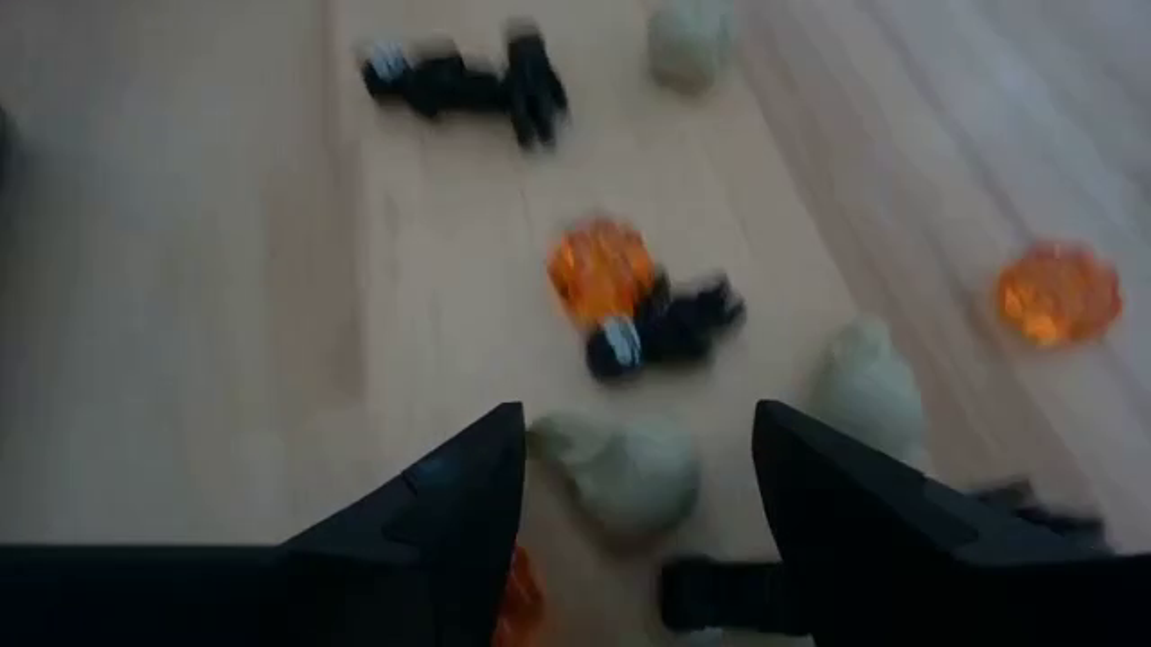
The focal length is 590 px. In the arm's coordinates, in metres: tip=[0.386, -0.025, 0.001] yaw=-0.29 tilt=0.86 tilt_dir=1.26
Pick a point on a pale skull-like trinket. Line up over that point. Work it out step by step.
Pale skull-like trinket: at (621, 471)
Where the gripper would land: (638, 426)
Error right in the image: about -0.003 m
Error up in the image: about -0.009 m
Image right, in the arm's axes = (cos(yaw), sin(yaw)) = (cos(-0.29), sin(-0.29)) = (0.958, -0.286)
Image up, in the arm's axes = (-sin(yaw), cos(yaw)) = (0.286, 0.958)
Move = error right * image right + error up * image up = -0.003 * (0.958, -0.286) + (-0.009) * (0.286, 0.958) = (-0.005, -0.008) m
Target = tip + move = (0.386, -0.025) + (-0.005, -0.008) = (0.381, -0.033) m
Distance to move = sqrt((-0.005)^2 + (-0.008)^2) = 0.009 m
Lined up to begin with (within 0.02 m)? 0.009 < 0.02, so yes
